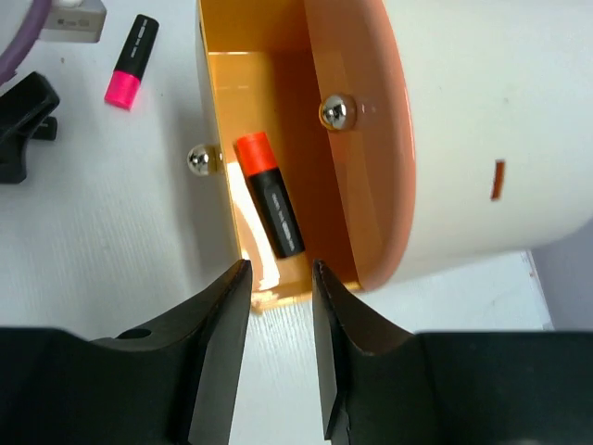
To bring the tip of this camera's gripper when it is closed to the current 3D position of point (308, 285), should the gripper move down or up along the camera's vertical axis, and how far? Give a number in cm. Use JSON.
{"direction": "down", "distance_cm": 3.1}

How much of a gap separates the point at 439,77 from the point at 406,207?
2.59 inches

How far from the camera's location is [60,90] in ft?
1.21

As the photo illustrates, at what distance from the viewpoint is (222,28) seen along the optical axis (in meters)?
0.28

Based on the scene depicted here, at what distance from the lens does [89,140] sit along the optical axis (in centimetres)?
36.9

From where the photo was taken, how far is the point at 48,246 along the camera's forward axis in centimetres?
34.9

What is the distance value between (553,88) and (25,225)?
43.8 cm

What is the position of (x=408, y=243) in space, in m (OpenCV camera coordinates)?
(0.060, 0.008, 0.194)

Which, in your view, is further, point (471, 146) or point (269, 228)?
point (269, 228)

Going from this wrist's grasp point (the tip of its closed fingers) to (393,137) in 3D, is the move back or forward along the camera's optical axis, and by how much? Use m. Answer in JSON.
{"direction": "forward", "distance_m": 0.028}

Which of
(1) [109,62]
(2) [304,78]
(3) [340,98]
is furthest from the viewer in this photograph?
(1) [109,62]

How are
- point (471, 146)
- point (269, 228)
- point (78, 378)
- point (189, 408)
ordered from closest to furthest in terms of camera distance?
point (78, 378) → point (189, 408) → point (471, 146) → point (269, 228)

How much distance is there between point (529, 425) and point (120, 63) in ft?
1.45

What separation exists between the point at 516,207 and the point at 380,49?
0.399 feet

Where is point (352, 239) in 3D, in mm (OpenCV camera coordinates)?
(36, 8, 238)

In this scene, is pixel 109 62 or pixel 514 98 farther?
pixel 109 62

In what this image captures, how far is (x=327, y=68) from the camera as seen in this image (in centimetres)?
22.8

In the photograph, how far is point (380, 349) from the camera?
4.0cm

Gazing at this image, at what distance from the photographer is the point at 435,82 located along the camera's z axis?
17.7cm

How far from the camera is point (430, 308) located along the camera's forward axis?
17.61 inches

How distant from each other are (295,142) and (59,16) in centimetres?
17.9

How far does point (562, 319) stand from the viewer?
491mm

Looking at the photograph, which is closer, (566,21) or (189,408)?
(189,408)

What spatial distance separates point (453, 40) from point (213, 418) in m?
0.20

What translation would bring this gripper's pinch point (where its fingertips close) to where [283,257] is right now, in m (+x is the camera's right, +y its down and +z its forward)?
(-0.005, 0.007, 0.148)

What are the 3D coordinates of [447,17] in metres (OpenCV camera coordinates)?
(0.079, -0.111, 0.188)

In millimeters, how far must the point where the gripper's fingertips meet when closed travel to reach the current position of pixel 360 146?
95
